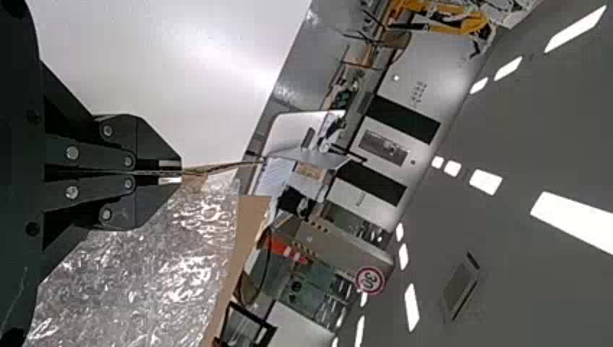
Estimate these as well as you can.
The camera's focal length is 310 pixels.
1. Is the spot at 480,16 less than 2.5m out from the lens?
No.
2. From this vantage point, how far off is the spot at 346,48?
4.33m.
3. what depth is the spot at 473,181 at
5.37m.
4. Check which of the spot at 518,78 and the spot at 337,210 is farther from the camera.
The spot at 337,210.
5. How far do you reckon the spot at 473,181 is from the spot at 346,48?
3.17m.
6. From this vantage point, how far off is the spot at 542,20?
5.98m.
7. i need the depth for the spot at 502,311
2.92m.
